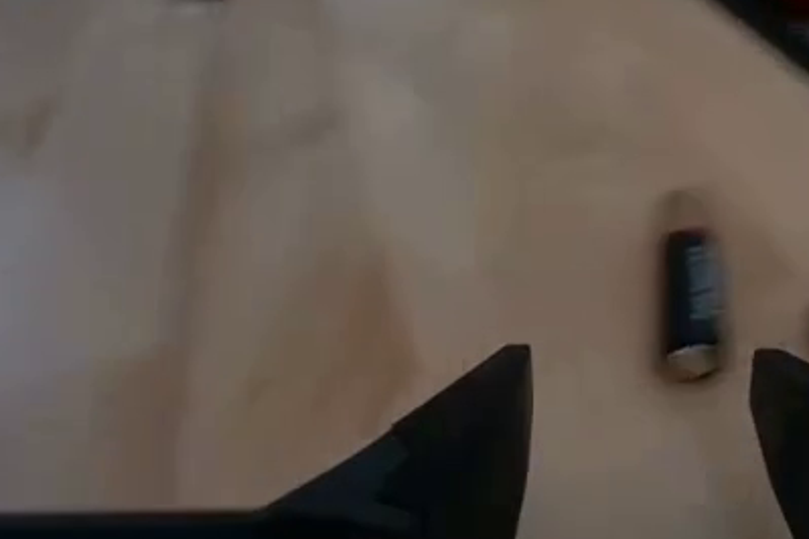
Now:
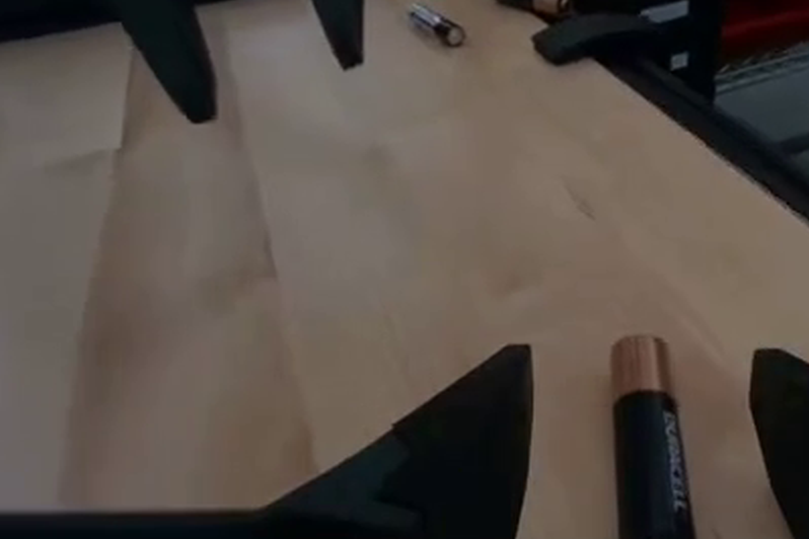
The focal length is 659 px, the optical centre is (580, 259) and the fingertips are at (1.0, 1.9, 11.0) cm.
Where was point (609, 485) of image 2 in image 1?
[647, 308]
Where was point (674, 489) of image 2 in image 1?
[708, 303]
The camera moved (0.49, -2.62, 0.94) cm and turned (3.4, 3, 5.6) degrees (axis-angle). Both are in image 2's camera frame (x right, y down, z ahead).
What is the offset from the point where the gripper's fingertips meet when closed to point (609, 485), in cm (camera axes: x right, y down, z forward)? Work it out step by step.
In image 1: (647, 308)
Lens distortion: small
Corrected for the turn = (647, 308) rotated by (-3.4, -3, -5.6) degrees = (619, 342)
Parallax in y = 342 − 485 = -143 px
Pixels from centre = 342 − 259 = 83 px
Depth = (focal length × move down − pixels from centre × move ahead) ÷ parallax = (659 × (-2.62) − 83 × 0.94) ÷ (-143) = (-1726.58 − 78.02) ÷ (-143) = -1804.6 ÷ (-143) = 12.6 cm
Right of the camera = (x − centre x) × depth ÷ focal length = (609 − 580) × 12.6 ÷ 659 = 0.6 cm
Down from the camera = (y − centre y) × depth ÷ focal length = (485 − 259) × 12.6 ÷ 659 = 4.3 cm
From the fingertips = (right, down, depth) − fingertips = (0.6, 4.3, 12.6) − (1.0, 1.9, 11.0) = (-0.4, 2.4, 1.6) cm
Between the fingers? no
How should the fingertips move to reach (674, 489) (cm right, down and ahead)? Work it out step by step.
In image 1: (708, 303)
Lens distortion: small
Corrected for the turn = (708, 303) rotated by (-3.4, -3, -5.6) degrees = (679, 331)
Parallax in y = 331 − 489 = -158 px
Pixels from centre = 331 − 259 = 72 px
Depth = (focal length × move down − pixels from centre × move ahead) ÷ parallax = (659 × (-2.62) − 72 × 0.94) ÷ (-158) = (-1726.58 − 67.68) ÷ (-158) = -1794.26 ÷ (-158) = 11.4 cm
Right of the camera = (x − centre x) × depth ÷ focal length = (674 − 580) × 11.4 ÷ 659 = 1.6 cm
Down from the camera = (y − centre y) × depth ÷ focal length = (489 − 259) × 11.4 ÷ 659 = 4.0 cm
From the fingertips = (right, down, depth) − fingertips = (1.6, 4.0, 11.4) − (1.0, 1.9, 11.0) = (0.6, 2.1, 0.4) cm
Between the fingers? no
